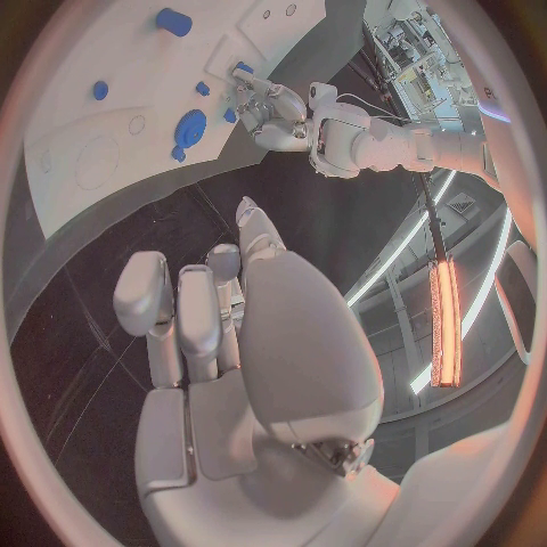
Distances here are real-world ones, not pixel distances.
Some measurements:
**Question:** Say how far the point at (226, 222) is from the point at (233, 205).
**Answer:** 10.5 centimeters.

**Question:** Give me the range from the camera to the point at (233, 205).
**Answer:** 92.6 centimeters.

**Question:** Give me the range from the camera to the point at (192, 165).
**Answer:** 29.8 centimeters.

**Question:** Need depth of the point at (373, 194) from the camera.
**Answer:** 96.2 centimeters.

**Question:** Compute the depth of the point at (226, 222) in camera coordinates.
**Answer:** 90.3 centimeters.

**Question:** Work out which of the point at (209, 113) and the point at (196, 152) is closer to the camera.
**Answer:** The point at (209, 113).

